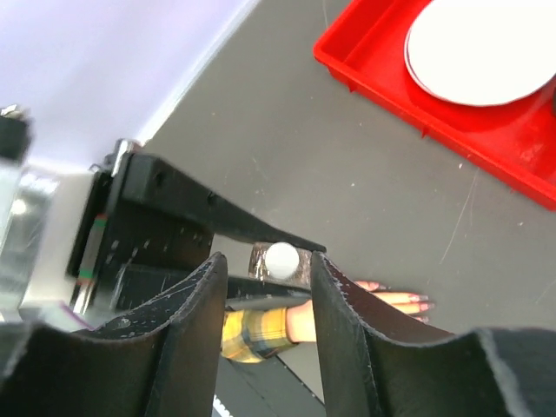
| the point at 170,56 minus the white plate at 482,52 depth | 0.199 m |
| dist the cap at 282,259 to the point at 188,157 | 0.539 m |
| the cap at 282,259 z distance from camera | 0.179 m |
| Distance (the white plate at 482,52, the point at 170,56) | 0.576 m |
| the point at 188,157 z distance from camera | 0.670 m |
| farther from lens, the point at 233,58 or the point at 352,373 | the point at 233,58 |
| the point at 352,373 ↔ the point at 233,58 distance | 0.722 m |
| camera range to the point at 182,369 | 0.072 m |
